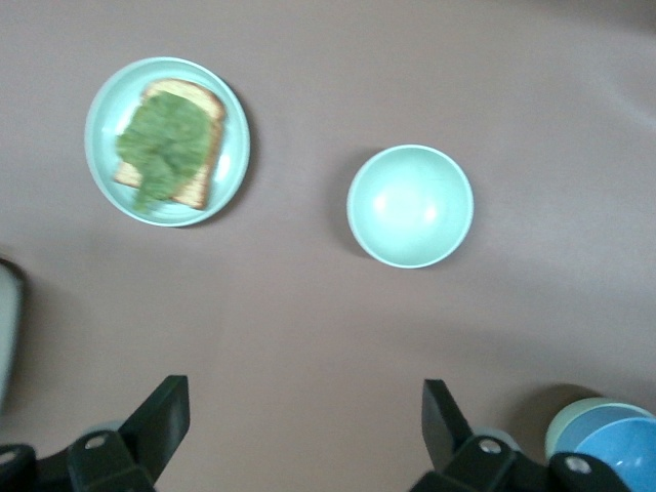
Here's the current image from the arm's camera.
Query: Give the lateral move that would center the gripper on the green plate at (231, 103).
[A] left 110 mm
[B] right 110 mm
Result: A
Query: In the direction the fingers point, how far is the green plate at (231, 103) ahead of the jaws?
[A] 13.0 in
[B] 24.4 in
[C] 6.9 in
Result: A
